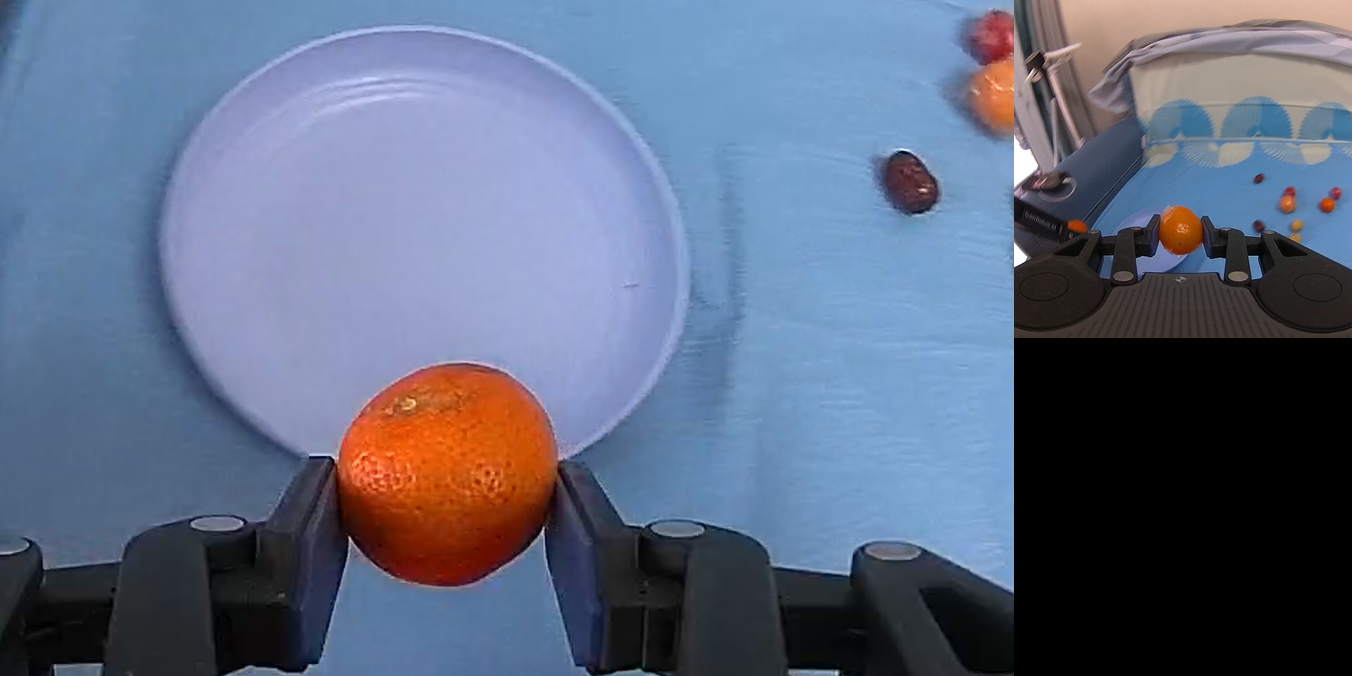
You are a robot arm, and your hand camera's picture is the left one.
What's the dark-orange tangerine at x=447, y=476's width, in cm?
Approximately 3.1 cm.
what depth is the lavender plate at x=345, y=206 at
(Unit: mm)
Approximately 389 mm.
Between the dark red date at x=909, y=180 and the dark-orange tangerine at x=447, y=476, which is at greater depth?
The dark red date.
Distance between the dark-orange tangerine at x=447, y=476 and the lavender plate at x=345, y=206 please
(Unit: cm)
Approximately 26.7 cm.
